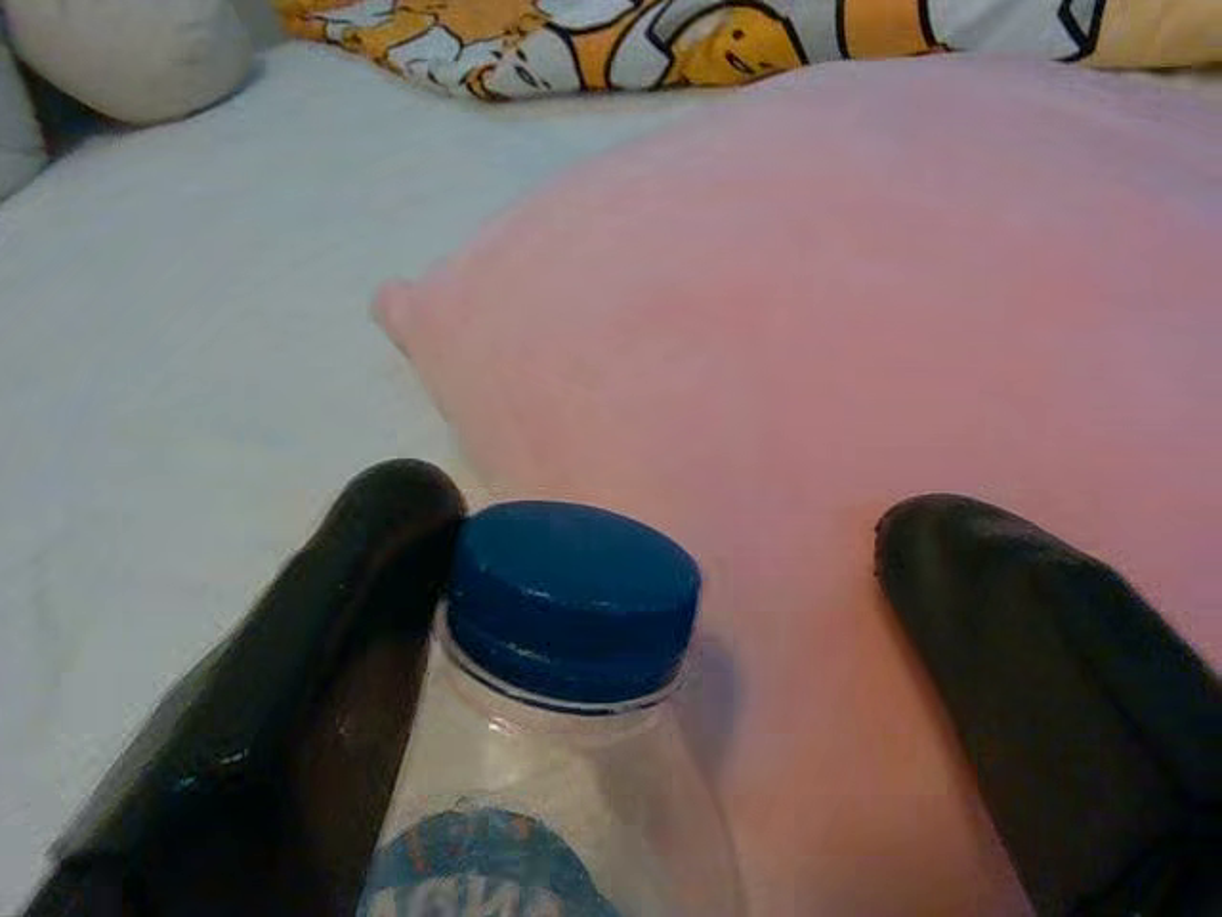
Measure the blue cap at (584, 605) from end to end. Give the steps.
Real span ≈ 2.9 cm
Endpoints: (450, 579), (692, 627)
Span in pixels = sqrt((692 - 450)^2 + (627 - 579)^2) = 247 px
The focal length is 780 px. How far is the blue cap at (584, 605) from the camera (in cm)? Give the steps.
Distance from the camera = focal length * real span / span in pixels = 780 * 2.9 / 247 = 9.2 cm
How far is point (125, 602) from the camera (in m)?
0.329
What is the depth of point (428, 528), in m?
0.091
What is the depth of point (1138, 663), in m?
0.064
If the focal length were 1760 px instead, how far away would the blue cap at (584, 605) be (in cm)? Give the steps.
Distance from the camera = focal length * real span / span in pixels = 1760 * 2.9 / 247 = 20.7 cm
